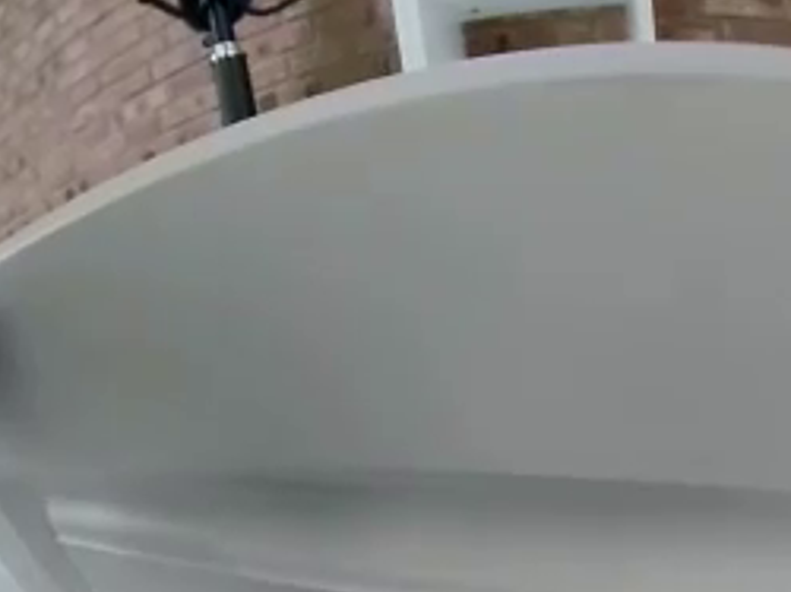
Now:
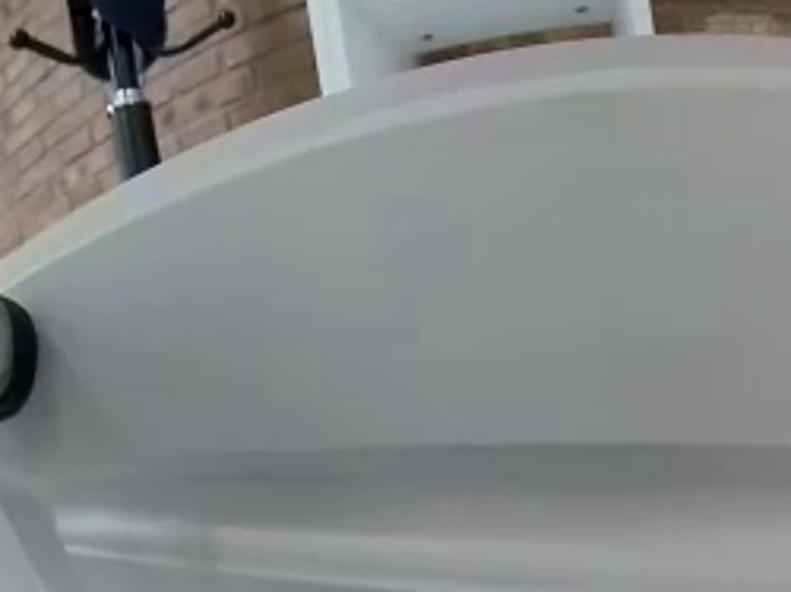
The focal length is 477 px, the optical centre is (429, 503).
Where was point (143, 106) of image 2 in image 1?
[241, 58]
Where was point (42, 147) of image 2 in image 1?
[97, 84]
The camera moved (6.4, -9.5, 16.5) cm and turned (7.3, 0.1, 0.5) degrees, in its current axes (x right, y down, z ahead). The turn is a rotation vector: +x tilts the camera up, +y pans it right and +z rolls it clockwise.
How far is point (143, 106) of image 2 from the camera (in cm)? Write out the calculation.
Match in image 1: (241, 58)
Lens distortion: too large to triangulate
Depth: about 41.0 cm
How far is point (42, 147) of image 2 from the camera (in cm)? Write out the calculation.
Match in image 1: (97, 84)
Lens distortion: too large to triangulate
Depth: about 77.8 cm
